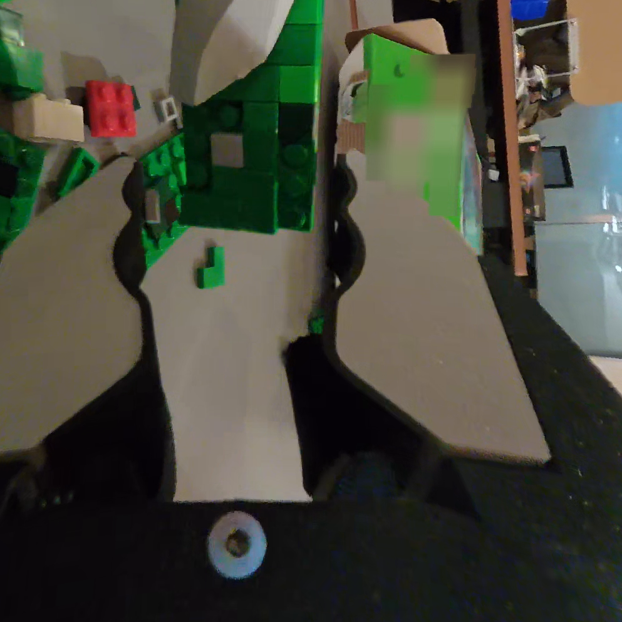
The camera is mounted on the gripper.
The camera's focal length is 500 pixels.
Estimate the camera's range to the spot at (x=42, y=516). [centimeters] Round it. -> Roughly 5 cm.
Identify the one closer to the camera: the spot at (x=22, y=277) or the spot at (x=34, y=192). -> The spot at (x=22, y=277), it seems.
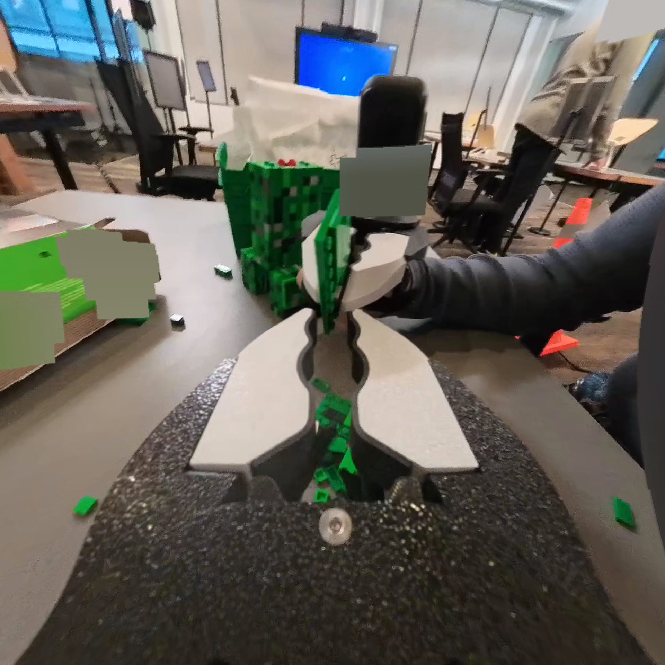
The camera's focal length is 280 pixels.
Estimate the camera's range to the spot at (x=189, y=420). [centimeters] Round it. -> Roughly 7 cm.
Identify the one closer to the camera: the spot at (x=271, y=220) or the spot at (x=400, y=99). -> The spot at (x=400, y=99), it seems.
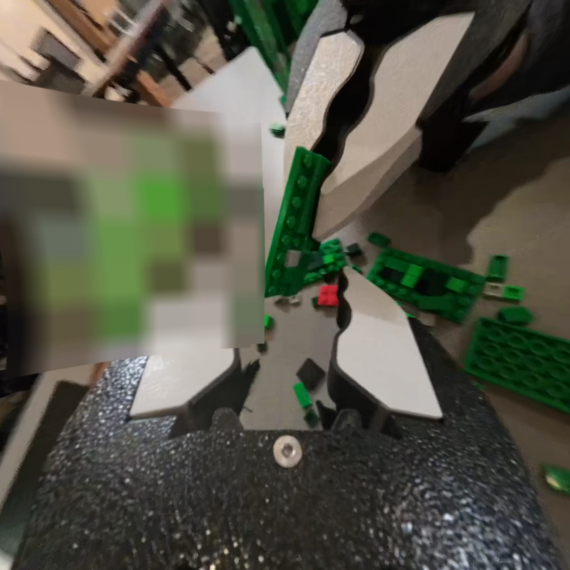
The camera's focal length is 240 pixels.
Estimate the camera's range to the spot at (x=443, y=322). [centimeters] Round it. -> Roughly 15 cm.
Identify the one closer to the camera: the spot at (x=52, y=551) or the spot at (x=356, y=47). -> The spot at (x=52, y=551), it seems.
